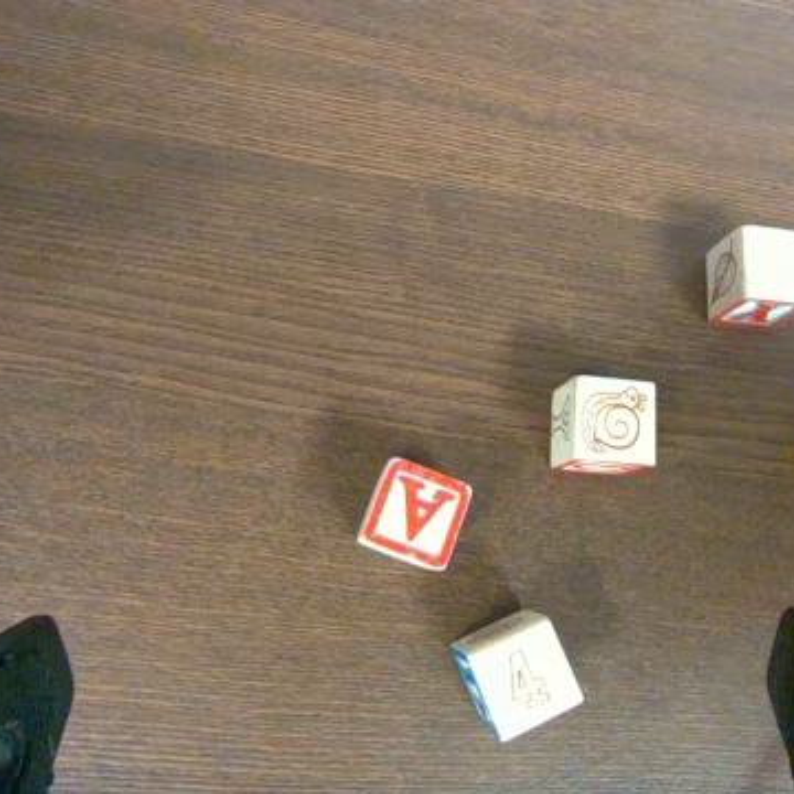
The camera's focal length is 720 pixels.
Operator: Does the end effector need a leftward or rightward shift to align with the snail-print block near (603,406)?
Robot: right
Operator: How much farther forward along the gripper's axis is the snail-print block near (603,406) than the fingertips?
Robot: 0.161 metres
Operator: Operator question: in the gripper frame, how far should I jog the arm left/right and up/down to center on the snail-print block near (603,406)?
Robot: 0.065 metres to the right / 0.045 metres down
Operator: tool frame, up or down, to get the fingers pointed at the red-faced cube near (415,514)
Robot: down
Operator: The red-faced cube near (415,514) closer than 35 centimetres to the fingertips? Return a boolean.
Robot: true
